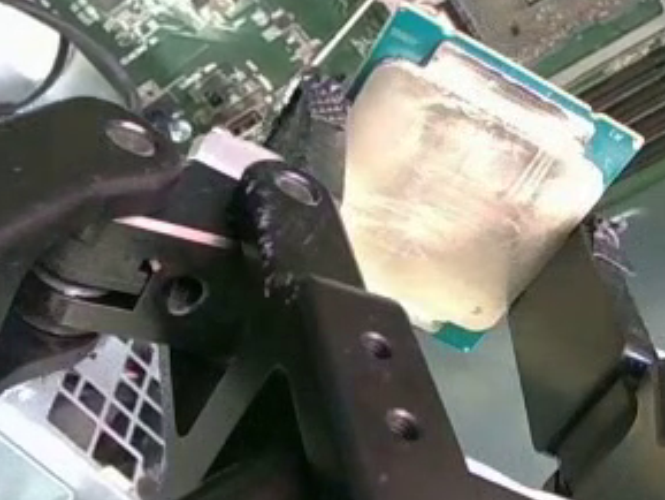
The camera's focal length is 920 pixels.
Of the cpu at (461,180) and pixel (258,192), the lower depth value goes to pixel (258,192).
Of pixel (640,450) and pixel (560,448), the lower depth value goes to pixel (640,450).
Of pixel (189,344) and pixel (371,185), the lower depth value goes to pixel (189,344).
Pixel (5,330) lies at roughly 9.9 cm from the camera.
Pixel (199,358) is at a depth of 11.1 cm.
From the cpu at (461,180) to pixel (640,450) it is 5.3 cm.
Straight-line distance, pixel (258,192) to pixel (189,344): 2.0 cm.
